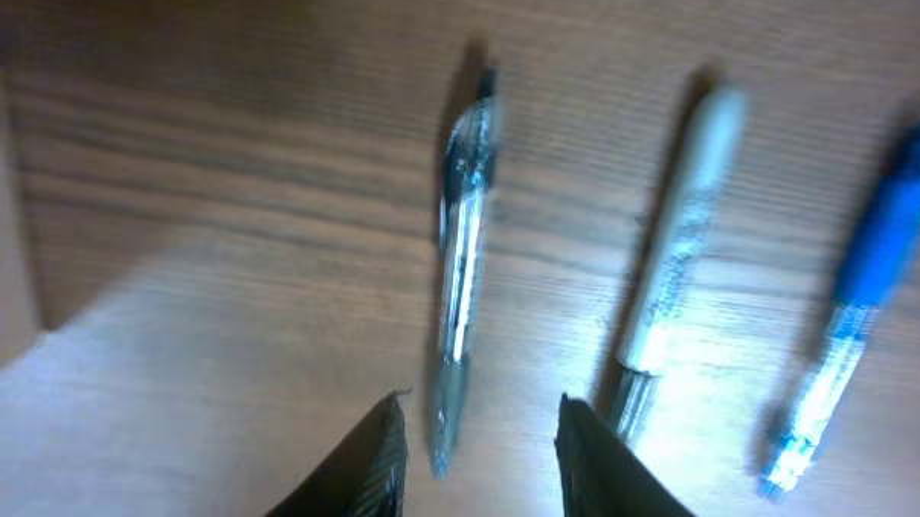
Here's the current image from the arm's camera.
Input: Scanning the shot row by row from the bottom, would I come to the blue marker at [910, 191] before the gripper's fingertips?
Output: no
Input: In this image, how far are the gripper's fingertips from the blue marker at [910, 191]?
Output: 13.7 cm
